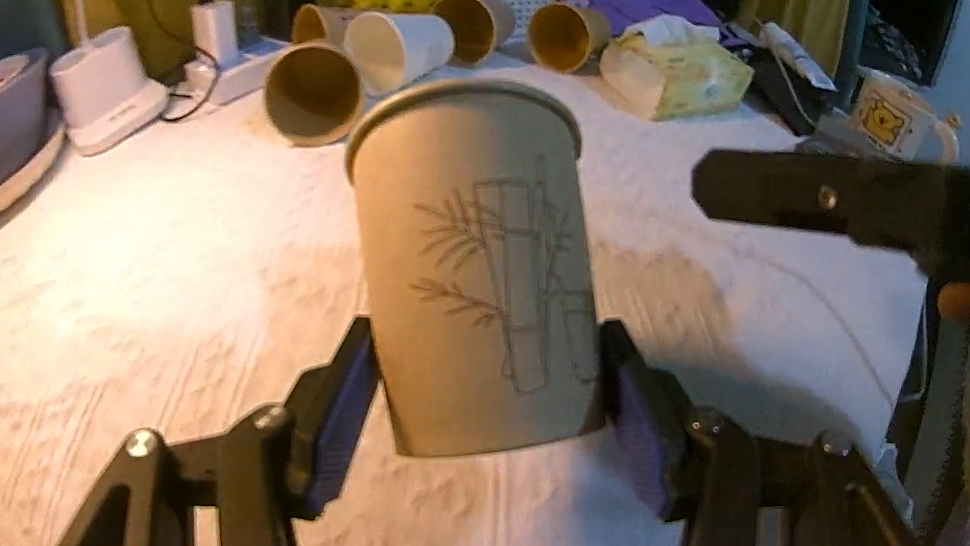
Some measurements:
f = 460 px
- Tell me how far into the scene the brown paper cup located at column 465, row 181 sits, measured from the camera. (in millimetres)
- 99 mm, roughly.
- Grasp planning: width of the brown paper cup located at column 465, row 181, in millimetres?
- Maybe 52 mm.
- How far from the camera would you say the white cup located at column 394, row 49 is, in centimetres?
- Somewhere near 33.4 cm.
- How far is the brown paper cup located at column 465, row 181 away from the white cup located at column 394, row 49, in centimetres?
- That's roughly 27.3 cm.
